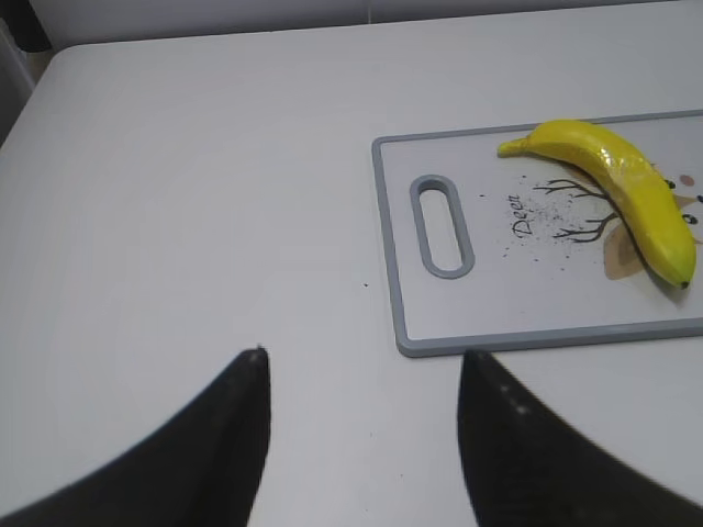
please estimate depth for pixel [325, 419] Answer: Approx. 34.7 cm
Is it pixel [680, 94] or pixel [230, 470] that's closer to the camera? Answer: Pixel [230, 470]
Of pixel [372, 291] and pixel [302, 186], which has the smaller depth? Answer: Pixel [372, 291]
